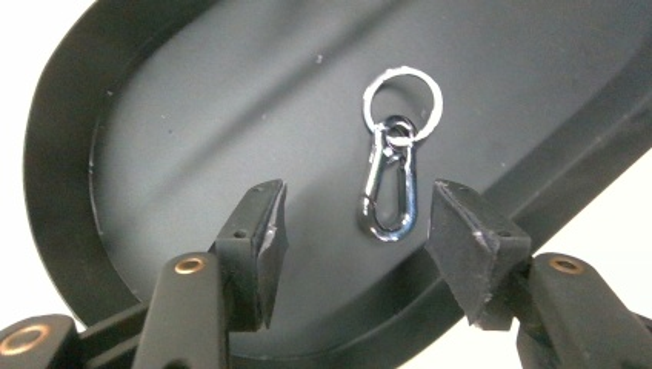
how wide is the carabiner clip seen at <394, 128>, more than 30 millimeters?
nope
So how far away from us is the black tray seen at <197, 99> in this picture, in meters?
approximately 0.135 meters
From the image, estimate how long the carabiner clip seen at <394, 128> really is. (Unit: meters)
approximately 0.049 meters
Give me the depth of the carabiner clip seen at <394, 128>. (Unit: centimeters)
approximately 13.7 centimeters
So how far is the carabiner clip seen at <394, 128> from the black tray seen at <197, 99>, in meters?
approximately 0.081 meters
